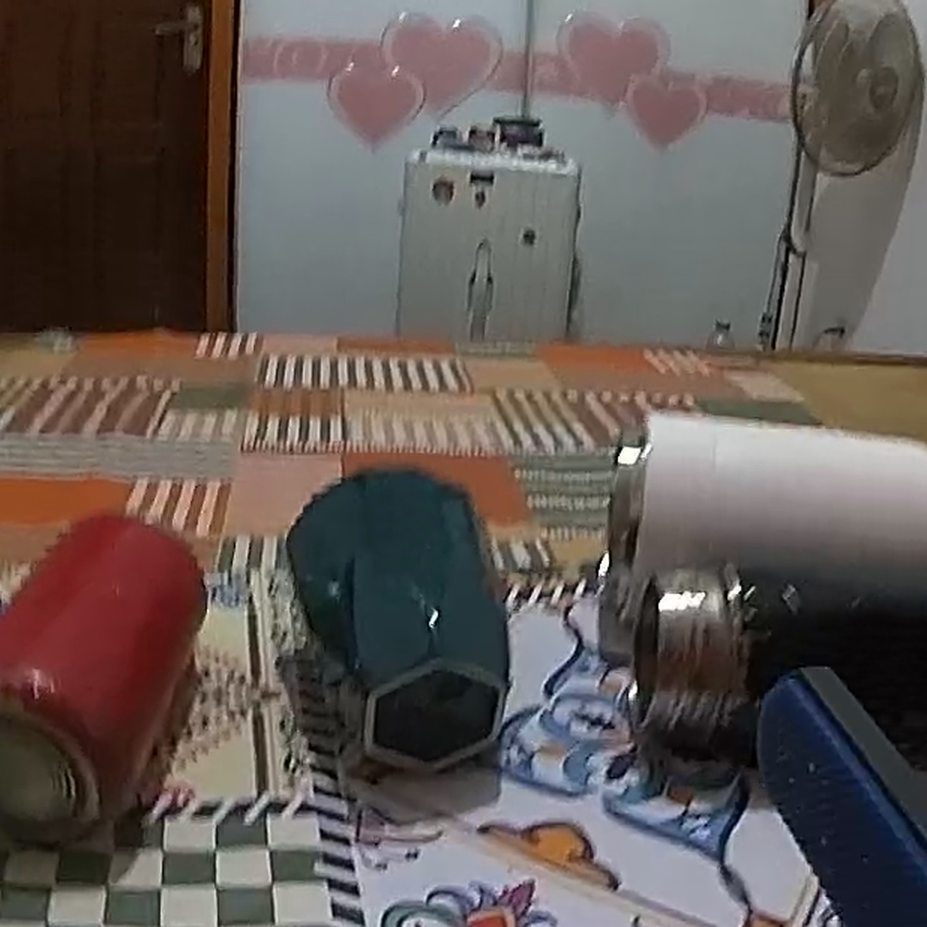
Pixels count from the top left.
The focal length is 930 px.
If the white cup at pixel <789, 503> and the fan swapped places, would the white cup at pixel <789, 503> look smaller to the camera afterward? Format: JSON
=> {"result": "yes"}
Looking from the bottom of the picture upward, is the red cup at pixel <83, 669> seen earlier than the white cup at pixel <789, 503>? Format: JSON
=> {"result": "yes"}
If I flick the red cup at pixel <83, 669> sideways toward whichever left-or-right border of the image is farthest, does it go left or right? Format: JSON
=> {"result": "right"}
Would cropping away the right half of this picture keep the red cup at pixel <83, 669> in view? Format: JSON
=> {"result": "yes"}
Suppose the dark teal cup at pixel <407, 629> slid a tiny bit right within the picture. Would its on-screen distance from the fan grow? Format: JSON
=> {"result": "no"}
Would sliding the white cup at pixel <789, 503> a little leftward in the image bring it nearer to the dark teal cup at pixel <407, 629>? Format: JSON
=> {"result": "yes"}
